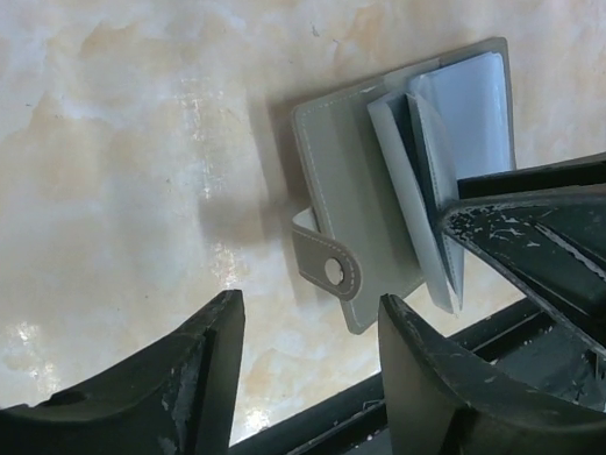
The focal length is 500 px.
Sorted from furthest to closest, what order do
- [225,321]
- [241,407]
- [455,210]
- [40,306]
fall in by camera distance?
[241,407], [455,210], [40,306], [225,321]

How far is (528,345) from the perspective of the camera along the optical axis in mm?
355

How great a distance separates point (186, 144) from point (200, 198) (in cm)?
2.2

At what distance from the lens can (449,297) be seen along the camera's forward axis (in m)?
0.22

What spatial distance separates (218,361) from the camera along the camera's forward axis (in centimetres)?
10.4

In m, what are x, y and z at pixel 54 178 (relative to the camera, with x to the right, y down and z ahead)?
(-0.085, -0.017, 0.173)

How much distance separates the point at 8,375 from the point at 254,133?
0.13 meters

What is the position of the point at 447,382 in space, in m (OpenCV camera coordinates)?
(0.023, 0.025, 0.080)

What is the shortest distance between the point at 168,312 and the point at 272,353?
0.06m

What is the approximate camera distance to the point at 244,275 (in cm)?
22.0

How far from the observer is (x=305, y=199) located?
0.23 m

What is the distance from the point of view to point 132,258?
0.630ft

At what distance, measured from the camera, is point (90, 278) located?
0.18 metres

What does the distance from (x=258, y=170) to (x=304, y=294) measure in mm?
65

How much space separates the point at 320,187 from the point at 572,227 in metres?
0.10

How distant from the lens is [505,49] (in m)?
0.28

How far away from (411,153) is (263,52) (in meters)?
0.07

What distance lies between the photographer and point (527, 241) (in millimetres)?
192

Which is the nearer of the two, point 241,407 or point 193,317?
point 193,317

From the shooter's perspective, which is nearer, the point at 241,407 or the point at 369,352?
the point at 241,407

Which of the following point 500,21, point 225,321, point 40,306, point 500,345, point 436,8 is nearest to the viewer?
point 225,321

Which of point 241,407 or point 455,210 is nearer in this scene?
point 455,210

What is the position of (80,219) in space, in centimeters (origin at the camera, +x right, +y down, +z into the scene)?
(-7.9, -0.3, 17.9)
